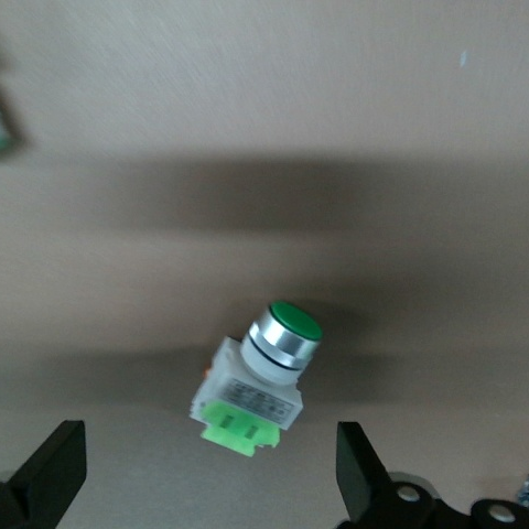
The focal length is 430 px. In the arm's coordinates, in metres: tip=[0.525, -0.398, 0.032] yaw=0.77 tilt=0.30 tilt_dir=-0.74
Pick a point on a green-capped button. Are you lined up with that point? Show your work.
Green-capped button: at (258, 373)
Going straight down, the gripper lands at: (213, 402)
Offset right in the picture ≈ 0.019 m
Offset up in the picture ≈ 0.011 m
Picture right, in the arm's axes = (cos(yaw), sin(yaw)) = (cos(0.77), sin(0.77)) = (0.718, 0.696)
Picture up, in the arm's axes = (-sin(yaw), cos(yaw)) = (-0.696, 0.718)
Move = offset right · picture right + offset up · picture up = 0.019 · (0.718, 0.696) + 0.011 · (-0.696, 0.718) = (0.006, 0.021) m
Target = tip + move = (0.525, -0.398) + (0.006, 0.021) = (0.531, -0.377) m
Length of the move = √(0.006² + 0.021²) = 0.022 m
Lined up (within 0.02 m)? 0.022 ≥ 0.02, so no
